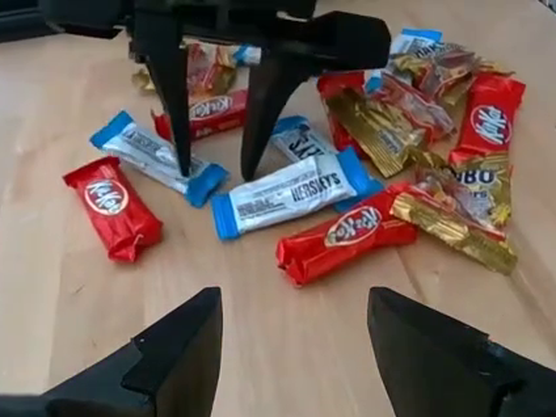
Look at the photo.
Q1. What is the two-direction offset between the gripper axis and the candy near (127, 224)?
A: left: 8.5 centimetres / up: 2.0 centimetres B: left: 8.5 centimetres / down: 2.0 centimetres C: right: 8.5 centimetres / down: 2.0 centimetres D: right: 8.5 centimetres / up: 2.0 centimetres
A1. B

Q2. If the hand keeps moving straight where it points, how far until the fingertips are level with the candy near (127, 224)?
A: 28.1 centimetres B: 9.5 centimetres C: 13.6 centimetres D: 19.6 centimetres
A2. C

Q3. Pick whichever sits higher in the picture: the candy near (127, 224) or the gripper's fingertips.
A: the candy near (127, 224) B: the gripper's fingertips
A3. A

